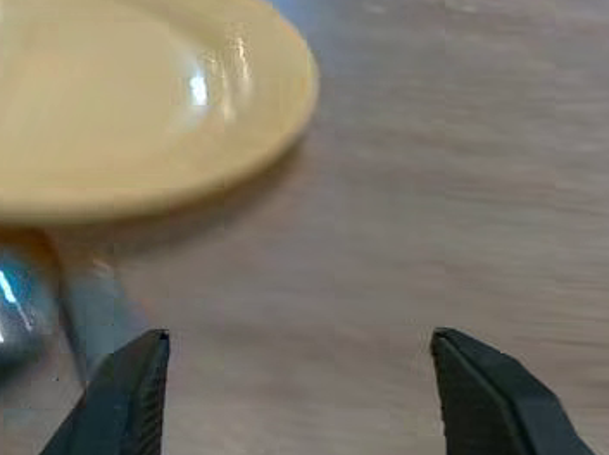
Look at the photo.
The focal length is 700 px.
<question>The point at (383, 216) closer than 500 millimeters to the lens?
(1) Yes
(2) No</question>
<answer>(1) Yes</answer>
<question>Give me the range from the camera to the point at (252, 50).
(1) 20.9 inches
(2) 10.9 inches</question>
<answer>(2) 10.9 inches</answer>
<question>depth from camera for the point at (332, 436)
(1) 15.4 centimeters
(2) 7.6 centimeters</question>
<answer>(1) 15.4 centimeters</answer>
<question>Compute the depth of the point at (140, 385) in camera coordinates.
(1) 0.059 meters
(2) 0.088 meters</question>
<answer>(2) 0.088 meters</answer>
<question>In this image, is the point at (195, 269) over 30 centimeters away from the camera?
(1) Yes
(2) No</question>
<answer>(2) No</answer>
